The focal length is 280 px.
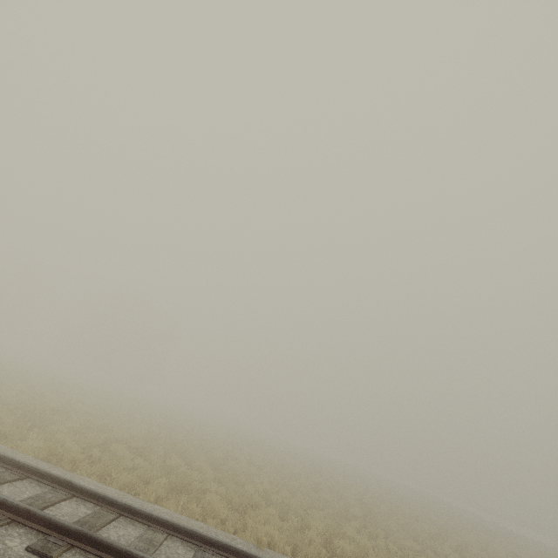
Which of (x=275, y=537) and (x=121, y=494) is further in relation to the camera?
(x=275, y=537)

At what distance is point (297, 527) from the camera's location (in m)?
9.59

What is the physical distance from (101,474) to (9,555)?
214 inches

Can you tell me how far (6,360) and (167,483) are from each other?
28.4 m

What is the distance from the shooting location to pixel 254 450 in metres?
24.9

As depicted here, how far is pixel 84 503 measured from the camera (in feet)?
18.7

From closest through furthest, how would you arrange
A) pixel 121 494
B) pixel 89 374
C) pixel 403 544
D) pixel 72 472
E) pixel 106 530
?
1. pixel 106 530
2. pixel 121 494
3. pixel 72 472
4. pixel 403 544
5. pixel 89 374

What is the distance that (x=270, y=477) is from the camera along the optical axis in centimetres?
1608

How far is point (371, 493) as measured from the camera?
2162cm

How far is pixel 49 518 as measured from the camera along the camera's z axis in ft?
14.5

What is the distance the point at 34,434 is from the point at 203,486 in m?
6.22

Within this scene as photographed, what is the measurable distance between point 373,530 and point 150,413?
19.2m

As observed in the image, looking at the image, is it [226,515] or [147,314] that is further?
[147,314]

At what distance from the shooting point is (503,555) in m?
16.1

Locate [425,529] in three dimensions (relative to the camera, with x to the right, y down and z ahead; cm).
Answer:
(836, 1435, 1598)

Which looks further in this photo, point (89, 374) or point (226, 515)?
point (89, 374)

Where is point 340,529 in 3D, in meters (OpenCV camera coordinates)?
(2.37, 9.67, 10.77)

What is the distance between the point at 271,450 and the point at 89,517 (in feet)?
89.4

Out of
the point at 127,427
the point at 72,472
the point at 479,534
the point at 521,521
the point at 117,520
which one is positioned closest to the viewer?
the point at 117,520

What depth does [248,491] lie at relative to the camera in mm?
11742

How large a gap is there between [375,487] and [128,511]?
29191mm
